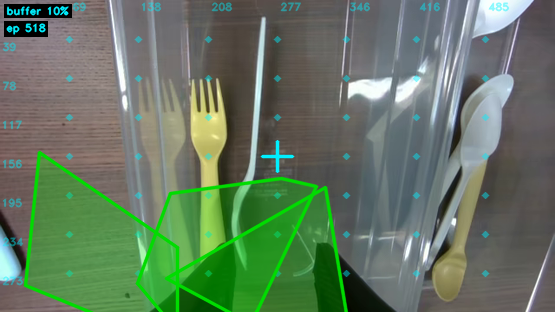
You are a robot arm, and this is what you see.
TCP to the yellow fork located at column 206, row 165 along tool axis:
11 cm
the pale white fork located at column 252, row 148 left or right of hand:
left
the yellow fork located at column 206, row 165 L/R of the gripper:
left
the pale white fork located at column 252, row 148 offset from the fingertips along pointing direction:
13 cm
